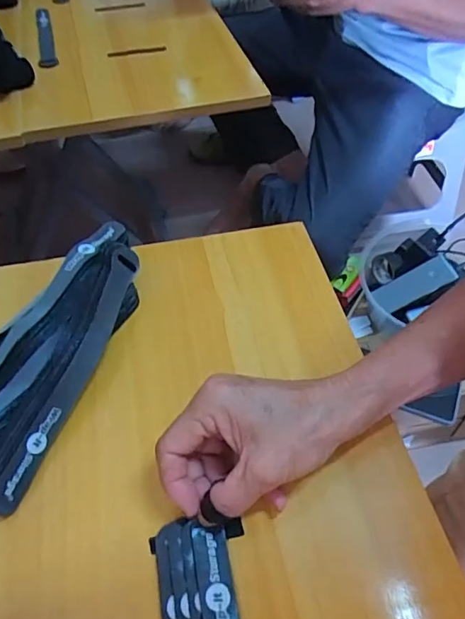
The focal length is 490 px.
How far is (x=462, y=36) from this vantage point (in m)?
0.734

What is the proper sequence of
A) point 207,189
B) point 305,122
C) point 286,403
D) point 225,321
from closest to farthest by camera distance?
point 286,403, point 225,321, point 305,122, point 207,189

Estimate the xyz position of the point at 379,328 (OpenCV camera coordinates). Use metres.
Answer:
(0.233, 0.031, 0.773)

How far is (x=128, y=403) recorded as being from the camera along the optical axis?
33.8cm

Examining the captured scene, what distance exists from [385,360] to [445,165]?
2.769 ft

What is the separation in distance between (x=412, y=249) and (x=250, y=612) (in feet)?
2.026

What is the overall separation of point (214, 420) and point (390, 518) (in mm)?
123

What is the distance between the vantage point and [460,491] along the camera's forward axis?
0.396m

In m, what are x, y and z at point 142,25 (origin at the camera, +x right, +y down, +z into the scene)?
(-0.140, -0.444, 0.757)

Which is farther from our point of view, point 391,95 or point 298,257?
point 391,95

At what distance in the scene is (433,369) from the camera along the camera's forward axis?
0.294 m

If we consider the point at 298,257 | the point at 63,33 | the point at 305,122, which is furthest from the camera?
the point at 305,122

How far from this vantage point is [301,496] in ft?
0.976

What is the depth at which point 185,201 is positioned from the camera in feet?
3.945

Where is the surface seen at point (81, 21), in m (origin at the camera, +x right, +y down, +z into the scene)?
(-0.231, -0.441, 0.743)

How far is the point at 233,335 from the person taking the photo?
0.378 m

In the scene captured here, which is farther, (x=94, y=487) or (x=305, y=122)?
(x=305, y=122)

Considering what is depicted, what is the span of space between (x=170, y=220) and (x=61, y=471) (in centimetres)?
90.5

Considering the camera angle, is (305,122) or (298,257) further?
(305,122)

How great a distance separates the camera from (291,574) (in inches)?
10.70

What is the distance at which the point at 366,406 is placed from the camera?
0.898 ft

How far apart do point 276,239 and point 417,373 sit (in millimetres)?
200

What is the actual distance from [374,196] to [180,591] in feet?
2.260
